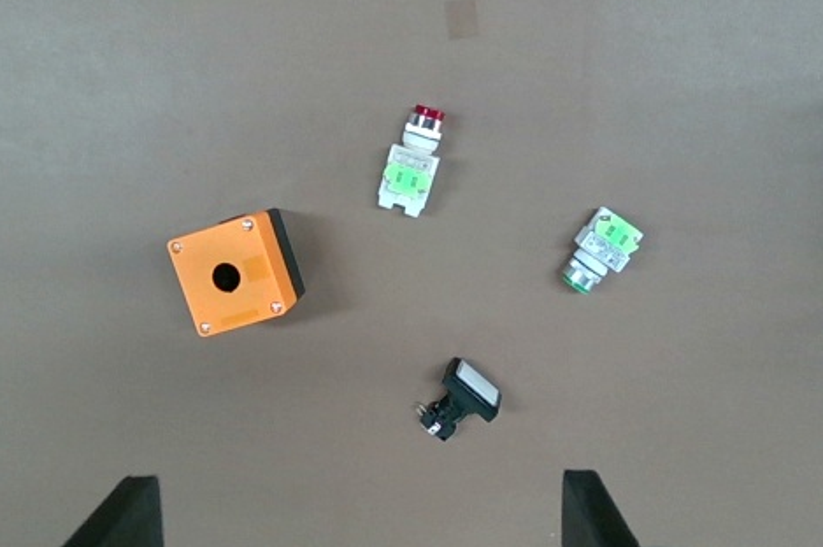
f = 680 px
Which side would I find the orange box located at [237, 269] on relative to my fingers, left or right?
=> Left.
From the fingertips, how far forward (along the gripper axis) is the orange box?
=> Around 0.332m.
